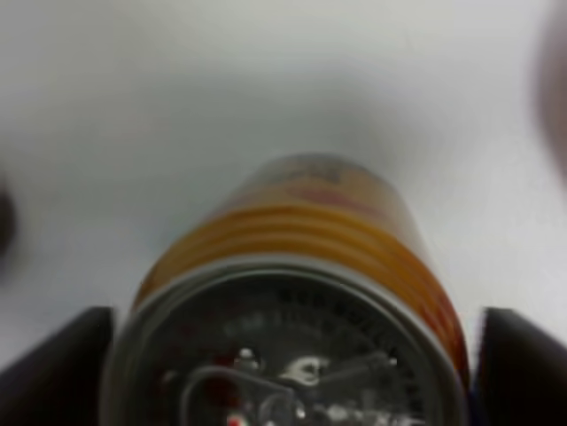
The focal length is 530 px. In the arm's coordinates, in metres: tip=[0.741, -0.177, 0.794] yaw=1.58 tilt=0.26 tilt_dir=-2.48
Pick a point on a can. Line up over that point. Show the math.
Can: at (278, 270)
Where the gripper would land: (321, 284)
Gap right in the picture: about 0.001 m
Gap up in the picture: about 0.030 m
Picture right, in the arm's axes = (cos(yaw), sin(yaw)) = (cos(1.58), sin(1.58)) = (-0.009, 1.000)
Picture up, in the arm's axes = (-sin(yaw), cos(yaw)) = (-1.000, -0.009)
Move = gap right * picture right + gap up * picture up = 0.001 * (-0.009, 1.000) + 0.030 * (-1.000, -0.009) = (-0.030, 0.001) m
New position = tip + move = (0.741, -0.177) + (-0.030, 0.001) = (0.711, -0.176) m
Length of the move = sqrt((-0.030)^2 + 0.001^2) = 0.030 m
Lined up before the move (within 0.02 m)? 0.030 >= 0.02, so no
